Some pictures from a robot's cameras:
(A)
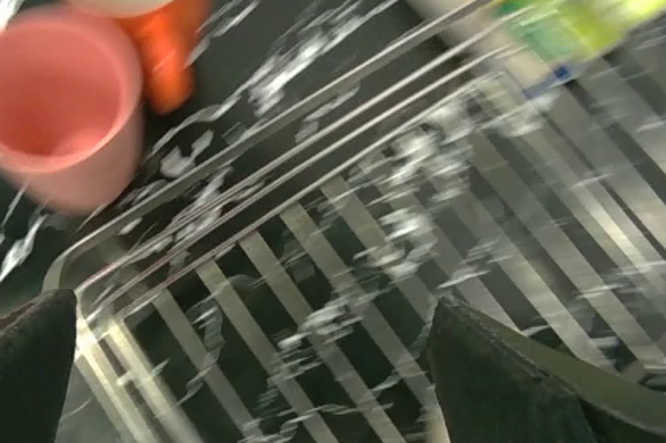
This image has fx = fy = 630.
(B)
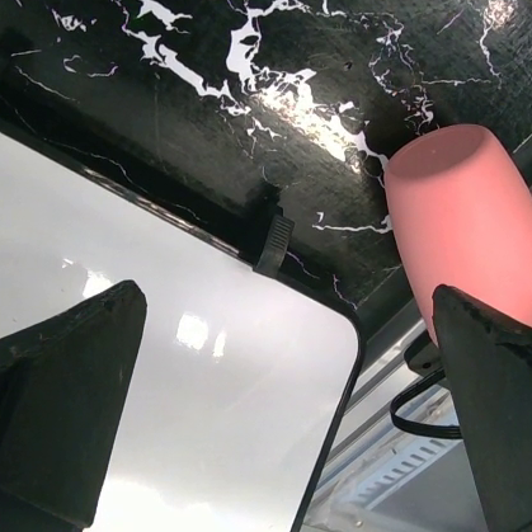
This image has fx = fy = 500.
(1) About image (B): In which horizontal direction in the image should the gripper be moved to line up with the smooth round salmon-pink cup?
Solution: right
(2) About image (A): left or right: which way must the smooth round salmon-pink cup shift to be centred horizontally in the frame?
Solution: right
